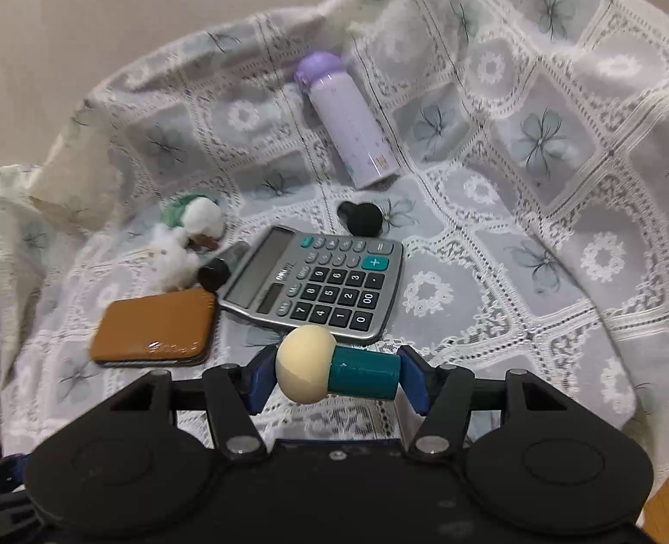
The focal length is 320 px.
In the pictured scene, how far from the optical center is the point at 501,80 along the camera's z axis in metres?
0.289

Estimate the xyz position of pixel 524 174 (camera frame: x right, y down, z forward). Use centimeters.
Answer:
(19.3, -10.0, 28.0)

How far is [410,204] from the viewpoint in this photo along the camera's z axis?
0.349 metres

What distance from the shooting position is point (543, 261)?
0.249m

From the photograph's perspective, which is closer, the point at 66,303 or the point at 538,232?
the point at 538,232

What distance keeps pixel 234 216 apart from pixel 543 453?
42.5cm

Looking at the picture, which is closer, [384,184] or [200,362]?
[200,362]

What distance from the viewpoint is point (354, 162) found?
0.379 meters

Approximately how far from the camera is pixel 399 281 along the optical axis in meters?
0.272

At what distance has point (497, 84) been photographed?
11.66 inches

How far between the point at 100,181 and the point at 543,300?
597mm

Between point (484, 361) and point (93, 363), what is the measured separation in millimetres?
363

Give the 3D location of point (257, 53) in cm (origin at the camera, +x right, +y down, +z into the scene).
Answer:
(-10.1, -28.2, 34.2)

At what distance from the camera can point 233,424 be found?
63 mm

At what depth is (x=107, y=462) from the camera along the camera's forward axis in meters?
0.041

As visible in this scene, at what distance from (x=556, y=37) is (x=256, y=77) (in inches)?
14.80

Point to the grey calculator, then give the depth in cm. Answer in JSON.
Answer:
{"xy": [323, 287], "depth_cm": 27.3}

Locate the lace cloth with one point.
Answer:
[483,300]

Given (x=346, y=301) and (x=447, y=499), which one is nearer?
(x=447, y=499)
